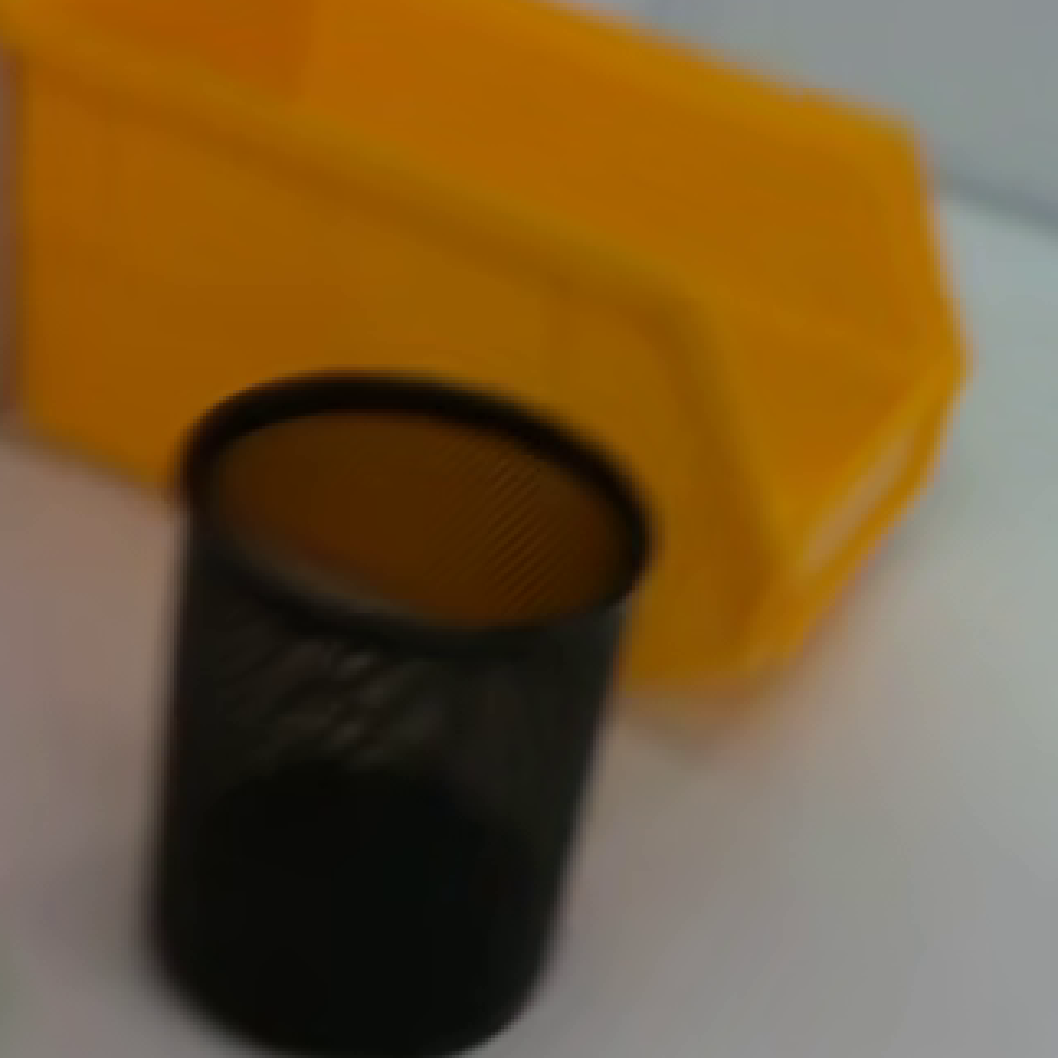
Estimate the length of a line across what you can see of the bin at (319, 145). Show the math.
Real size ~ 24.3 cm
Edge pixels: (18, 122), (930, 461)
Size in pixels = sqrt((930 - 18)**2 + (461 - 122)**2) = 973 px
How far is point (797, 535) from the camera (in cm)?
44.5
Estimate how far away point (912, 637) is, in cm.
53.6
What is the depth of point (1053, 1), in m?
0.82
